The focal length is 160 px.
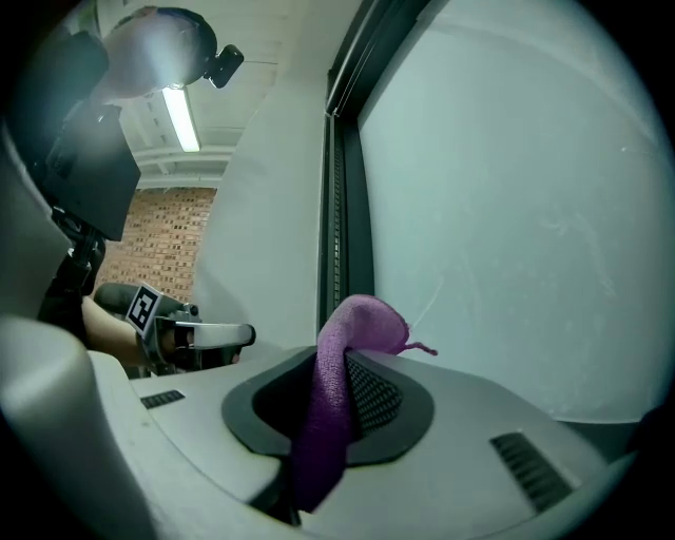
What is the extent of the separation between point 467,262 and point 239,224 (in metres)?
0.44

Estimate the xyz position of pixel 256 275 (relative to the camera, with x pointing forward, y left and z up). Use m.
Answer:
(0.335, 0.182, -0.016)

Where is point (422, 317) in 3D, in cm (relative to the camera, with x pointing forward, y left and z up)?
(19.7, -11.5, -6.7)

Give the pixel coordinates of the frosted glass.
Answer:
(507, 210)

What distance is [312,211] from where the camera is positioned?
1.336 ft

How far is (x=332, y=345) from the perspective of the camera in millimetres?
98

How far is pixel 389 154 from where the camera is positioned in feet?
0.93

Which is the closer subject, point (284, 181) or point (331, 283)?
point (331, 283)

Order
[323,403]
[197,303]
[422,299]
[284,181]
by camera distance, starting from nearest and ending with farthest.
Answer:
[323,403] < [422,299] < [197,303] < [284,181]

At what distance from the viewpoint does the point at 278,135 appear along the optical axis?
0.43 metres

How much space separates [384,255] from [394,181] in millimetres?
142

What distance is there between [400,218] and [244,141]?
1.781ft

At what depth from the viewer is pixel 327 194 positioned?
15.03 inches

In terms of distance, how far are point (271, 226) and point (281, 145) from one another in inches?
12.00

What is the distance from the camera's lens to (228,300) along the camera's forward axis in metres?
0.30

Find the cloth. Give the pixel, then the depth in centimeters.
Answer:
(347, 339), 10.2 centimeters

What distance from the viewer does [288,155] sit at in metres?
0.42

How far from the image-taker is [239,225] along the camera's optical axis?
34.3 cm

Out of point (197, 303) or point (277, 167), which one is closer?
point (197, 303)
